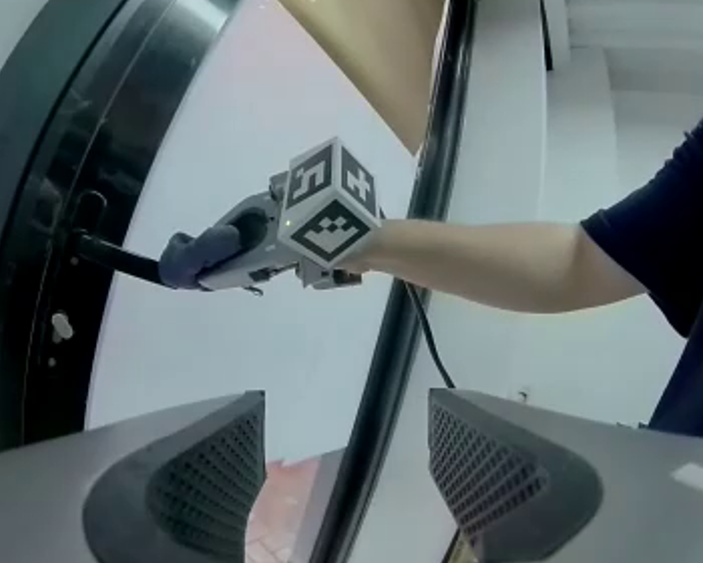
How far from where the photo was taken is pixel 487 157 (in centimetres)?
95.0

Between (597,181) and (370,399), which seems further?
(597,181)

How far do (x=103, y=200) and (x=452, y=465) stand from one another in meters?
0.385

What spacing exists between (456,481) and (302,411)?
628 mm

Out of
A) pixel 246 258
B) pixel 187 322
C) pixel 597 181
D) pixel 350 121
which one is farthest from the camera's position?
pixel 597 181

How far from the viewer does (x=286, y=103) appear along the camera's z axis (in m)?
0.461

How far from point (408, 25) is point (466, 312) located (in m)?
0.882

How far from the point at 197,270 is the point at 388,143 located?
622 mm

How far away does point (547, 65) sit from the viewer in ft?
4.592

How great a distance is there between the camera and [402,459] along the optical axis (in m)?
0.892

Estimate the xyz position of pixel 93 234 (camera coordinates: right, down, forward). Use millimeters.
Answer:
(-284, -47, 269)

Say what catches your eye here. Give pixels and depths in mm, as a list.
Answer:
- handle (111,256): 254 mm
- cloth (211,252): 271 mm

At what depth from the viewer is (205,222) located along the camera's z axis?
0.399m

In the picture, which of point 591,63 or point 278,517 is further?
point 591,63

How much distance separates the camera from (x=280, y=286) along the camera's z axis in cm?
53.6

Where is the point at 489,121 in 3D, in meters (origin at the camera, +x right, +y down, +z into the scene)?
(0.507, -0.574, 0.965)

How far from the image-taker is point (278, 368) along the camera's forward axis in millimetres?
569

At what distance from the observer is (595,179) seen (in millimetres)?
1246
